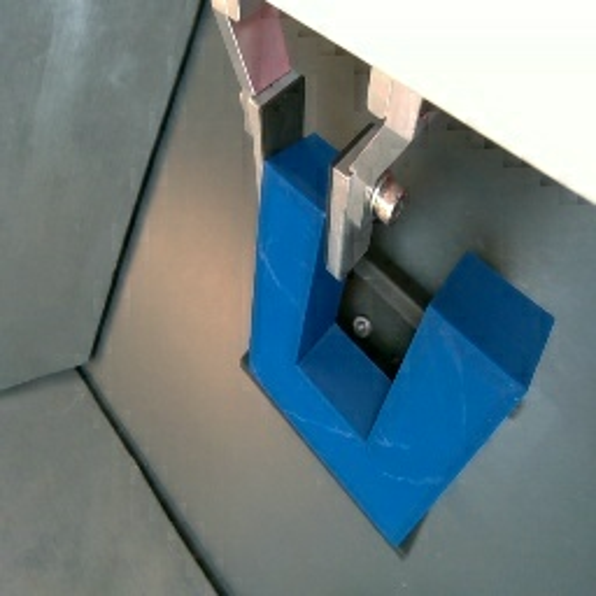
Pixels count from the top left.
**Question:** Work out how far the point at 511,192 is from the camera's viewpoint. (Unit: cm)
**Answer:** Approx. 18.2cm.

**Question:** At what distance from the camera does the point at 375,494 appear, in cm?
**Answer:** Approx. 15.8cm.

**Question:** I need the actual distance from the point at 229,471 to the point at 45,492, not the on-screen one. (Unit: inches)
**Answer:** Approx. 6.5in.

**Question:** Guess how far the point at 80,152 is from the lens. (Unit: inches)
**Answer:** Approx. 10.8in.

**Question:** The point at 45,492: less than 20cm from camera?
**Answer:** No.

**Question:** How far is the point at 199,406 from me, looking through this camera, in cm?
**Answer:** Approx. 28.6cm.

